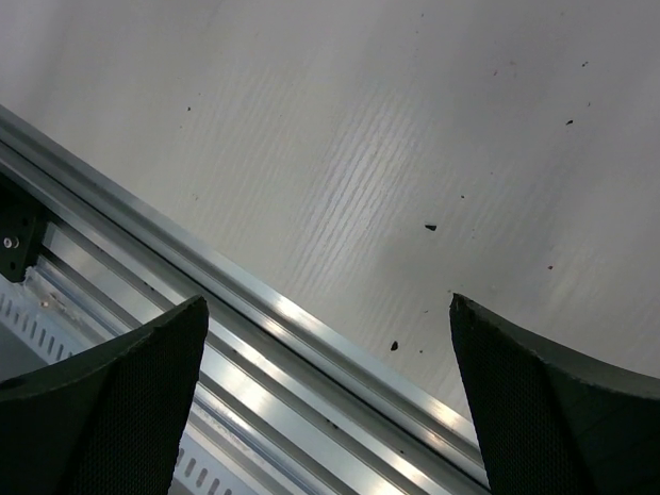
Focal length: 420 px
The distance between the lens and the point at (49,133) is 310 mm.
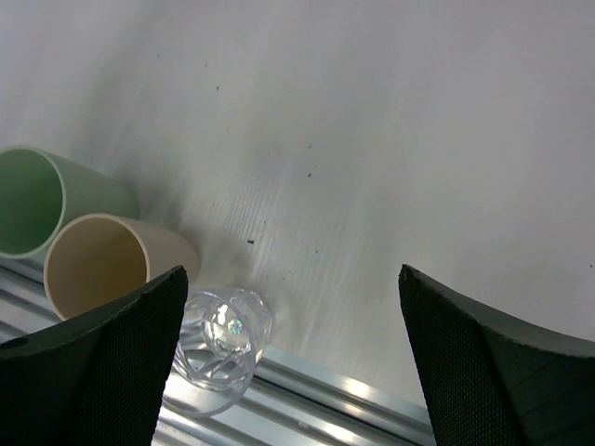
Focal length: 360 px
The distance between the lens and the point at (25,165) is 266 mm.
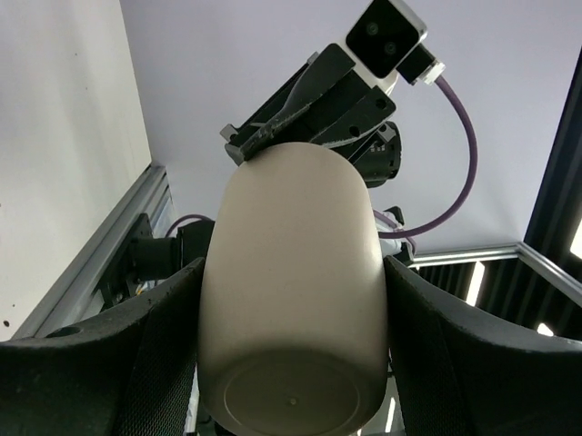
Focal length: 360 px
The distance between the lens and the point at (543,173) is 895 mm.
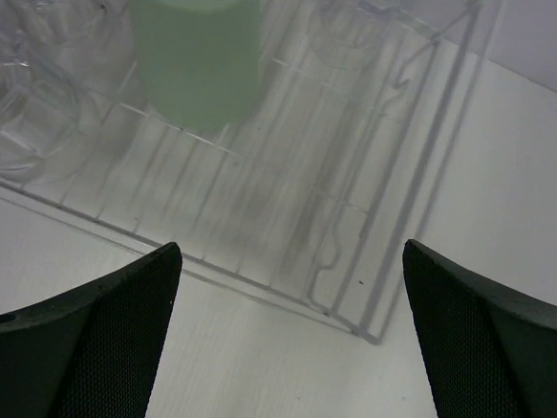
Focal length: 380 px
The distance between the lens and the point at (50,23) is 231 mm.
